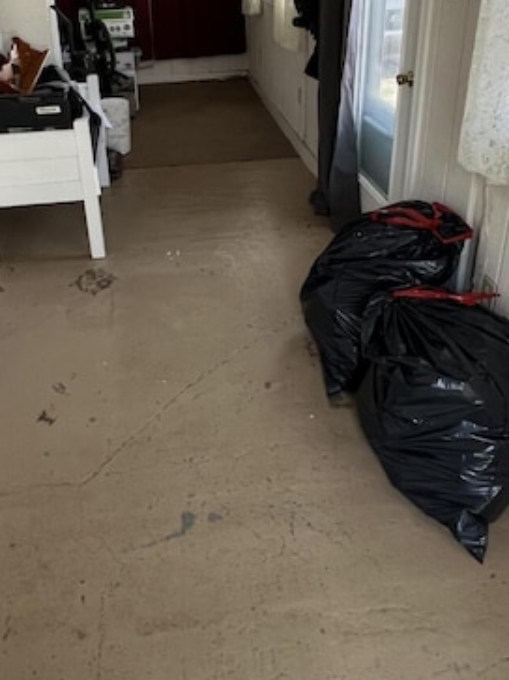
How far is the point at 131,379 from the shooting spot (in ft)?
7.39

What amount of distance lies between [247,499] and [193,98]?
448 cm

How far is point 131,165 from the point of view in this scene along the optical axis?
4055mm

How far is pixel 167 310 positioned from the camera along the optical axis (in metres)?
2.61

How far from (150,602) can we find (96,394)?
2.51 ft

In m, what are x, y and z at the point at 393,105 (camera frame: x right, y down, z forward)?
(0.60, -1.03, 2.71)

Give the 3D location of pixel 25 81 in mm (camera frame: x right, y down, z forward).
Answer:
(-1176, -1331, 3040)

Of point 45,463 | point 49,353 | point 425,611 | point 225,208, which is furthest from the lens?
point 225,208

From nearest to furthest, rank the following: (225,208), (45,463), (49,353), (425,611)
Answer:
(425,611) → (45,463) → (49,353) → (225,208)

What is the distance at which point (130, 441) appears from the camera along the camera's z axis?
2.02 meters

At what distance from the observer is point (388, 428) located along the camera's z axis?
69.4 inches

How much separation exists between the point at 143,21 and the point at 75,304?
4.30 meters

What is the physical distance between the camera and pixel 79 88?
3275mm

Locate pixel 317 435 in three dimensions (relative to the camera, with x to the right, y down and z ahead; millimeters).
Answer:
(178, 258, 2060)

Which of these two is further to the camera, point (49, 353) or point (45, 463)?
point (49, 353)

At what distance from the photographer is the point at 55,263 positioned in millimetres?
2935

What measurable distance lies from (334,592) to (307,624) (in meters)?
0.10

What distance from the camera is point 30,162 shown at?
2.67 meters

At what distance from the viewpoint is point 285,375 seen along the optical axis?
2.29 meters

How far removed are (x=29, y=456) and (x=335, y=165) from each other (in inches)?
75.6

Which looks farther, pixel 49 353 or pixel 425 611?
pixel 49 353

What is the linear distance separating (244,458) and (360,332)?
50 centimetres
